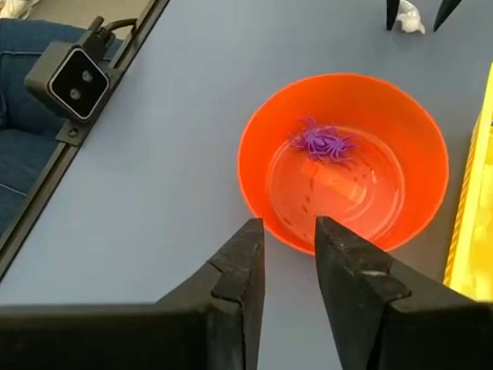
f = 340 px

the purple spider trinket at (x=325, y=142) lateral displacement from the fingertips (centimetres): right: 4.0
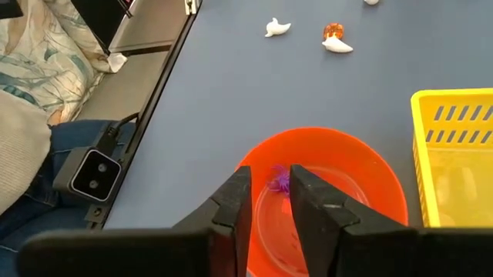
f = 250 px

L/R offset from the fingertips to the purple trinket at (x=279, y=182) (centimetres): right: 1.9
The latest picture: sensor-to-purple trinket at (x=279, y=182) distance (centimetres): 21.8
